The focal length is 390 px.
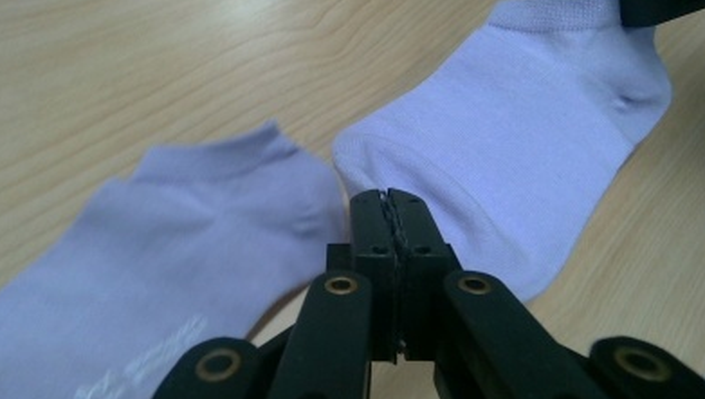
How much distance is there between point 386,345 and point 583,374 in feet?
0.12

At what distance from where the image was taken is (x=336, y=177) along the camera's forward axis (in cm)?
18.3

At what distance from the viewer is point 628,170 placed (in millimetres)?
206

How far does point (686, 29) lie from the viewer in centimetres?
26.8

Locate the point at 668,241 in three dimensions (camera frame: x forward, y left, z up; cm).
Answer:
(18.8, -15.0, -2.0)

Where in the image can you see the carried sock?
(509, 154)

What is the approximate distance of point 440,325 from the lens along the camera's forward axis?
7.4cm

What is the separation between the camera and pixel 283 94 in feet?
0.66

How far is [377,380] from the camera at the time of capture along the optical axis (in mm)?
144

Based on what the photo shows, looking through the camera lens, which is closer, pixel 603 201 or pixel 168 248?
pixel 168 248

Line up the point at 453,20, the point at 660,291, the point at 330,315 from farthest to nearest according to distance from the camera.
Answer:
the point at 453,20, the point at 660,291, the point at 330,315

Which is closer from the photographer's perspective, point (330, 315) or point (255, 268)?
point (330, 315)

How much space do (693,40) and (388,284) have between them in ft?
1.02

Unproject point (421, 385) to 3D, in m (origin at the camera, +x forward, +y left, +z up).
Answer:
(0.145, -0.025, -0.069)

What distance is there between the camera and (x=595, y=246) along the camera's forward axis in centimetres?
18.3

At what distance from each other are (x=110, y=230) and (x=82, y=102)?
7.8 cm

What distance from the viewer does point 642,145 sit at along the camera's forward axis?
215 mm

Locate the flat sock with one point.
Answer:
(166, 246)

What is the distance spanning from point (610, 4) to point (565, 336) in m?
0.14
